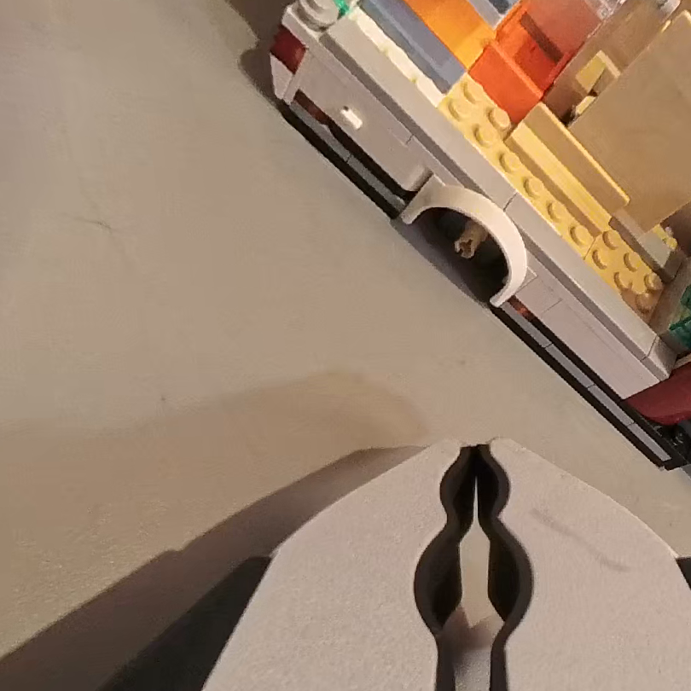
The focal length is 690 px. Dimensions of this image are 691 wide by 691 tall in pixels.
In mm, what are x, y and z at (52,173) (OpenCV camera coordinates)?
(-50, -28, 148)

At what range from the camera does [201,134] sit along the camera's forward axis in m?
0.17

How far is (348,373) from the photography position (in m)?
0.15

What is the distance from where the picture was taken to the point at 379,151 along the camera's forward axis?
0.17 metres

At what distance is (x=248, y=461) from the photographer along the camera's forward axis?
0.14 m

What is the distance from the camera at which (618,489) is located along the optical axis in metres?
0.17

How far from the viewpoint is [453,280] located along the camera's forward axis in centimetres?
17.7

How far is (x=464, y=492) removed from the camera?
0.375ft

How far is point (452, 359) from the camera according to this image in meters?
0.17

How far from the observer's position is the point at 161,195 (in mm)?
155
